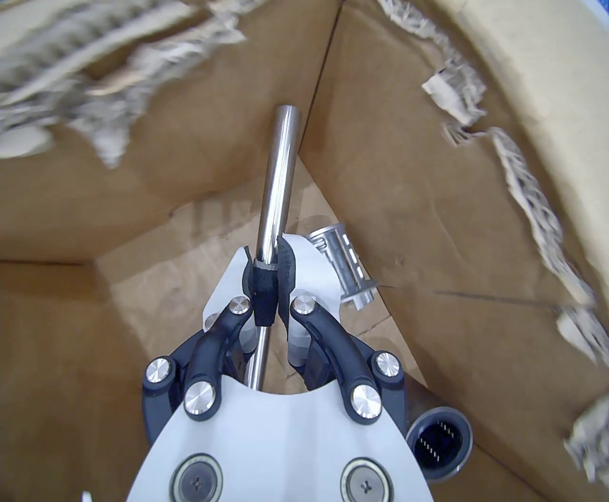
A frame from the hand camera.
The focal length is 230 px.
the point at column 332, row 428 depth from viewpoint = 3 inches
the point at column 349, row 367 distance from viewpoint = 3 inches
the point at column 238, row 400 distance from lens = 3 inches
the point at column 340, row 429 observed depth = 3 inches
